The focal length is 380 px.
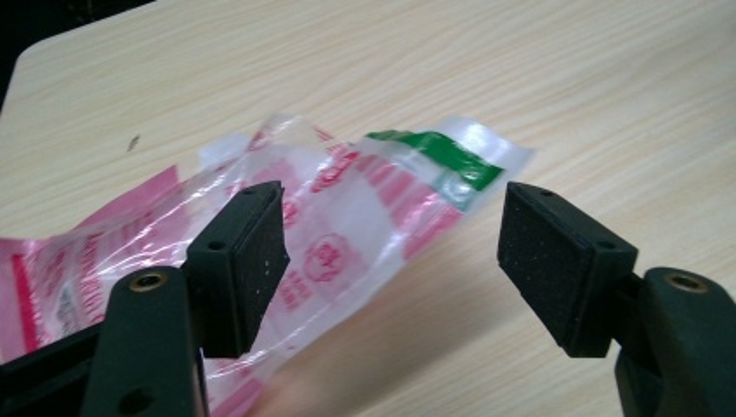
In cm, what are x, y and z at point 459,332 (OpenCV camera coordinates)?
(3.9, 5.3, 16.2)

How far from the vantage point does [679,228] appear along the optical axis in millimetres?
173

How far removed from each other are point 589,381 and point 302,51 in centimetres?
28.1

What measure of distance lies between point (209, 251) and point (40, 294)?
156mm

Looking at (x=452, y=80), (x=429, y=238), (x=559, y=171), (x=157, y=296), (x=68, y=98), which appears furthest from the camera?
(x=68, y=98)

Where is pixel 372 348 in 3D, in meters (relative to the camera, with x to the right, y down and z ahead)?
(0.002, 0.061, 0.164)

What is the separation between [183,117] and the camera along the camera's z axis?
27.4 centimetres

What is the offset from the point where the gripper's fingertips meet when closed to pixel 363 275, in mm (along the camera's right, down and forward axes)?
(-11, 22, 24)

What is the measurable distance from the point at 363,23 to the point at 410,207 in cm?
22.4

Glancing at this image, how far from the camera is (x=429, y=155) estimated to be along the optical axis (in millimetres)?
152

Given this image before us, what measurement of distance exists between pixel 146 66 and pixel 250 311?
1.076 feet

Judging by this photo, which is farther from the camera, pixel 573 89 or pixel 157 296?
pixel 573 89

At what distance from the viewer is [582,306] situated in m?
0.074

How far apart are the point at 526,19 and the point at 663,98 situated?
4.37 inches

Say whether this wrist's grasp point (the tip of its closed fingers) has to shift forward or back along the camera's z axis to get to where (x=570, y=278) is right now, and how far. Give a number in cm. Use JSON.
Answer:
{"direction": "back", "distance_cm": 3.6}

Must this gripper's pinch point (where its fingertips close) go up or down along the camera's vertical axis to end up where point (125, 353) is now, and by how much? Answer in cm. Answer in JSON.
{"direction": "down", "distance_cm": 1.8}

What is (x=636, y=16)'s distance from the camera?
0.262 m

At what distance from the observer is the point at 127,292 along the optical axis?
64mm

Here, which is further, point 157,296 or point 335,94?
point 335,94

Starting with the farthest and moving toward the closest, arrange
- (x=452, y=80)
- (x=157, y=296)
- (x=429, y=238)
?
(x=452, y=80) > (x=429, y=238) > (x=157, y=296)

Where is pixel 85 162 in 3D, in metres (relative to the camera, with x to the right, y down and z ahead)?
(-0.198, -0.033, 0.262)

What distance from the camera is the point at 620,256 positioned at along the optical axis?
0.232ft

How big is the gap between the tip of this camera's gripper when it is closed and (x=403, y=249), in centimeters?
2.8

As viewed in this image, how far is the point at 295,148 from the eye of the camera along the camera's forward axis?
183 millimetres

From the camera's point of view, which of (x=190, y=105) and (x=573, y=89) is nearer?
(x=573, y=89)

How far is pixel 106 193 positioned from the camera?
0.791 feet

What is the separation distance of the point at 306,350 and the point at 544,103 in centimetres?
19.5
